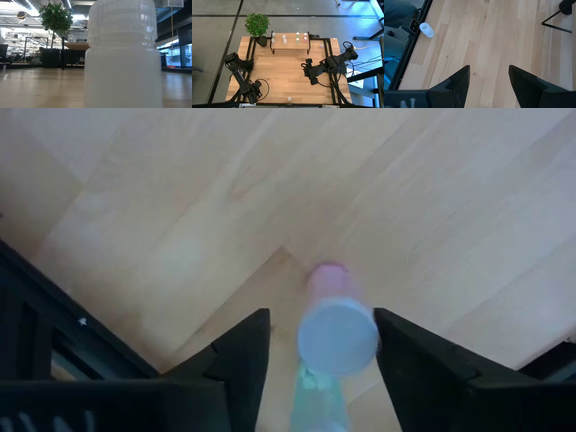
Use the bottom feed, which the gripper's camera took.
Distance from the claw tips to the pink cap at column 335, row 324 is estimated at 2.3 cm.
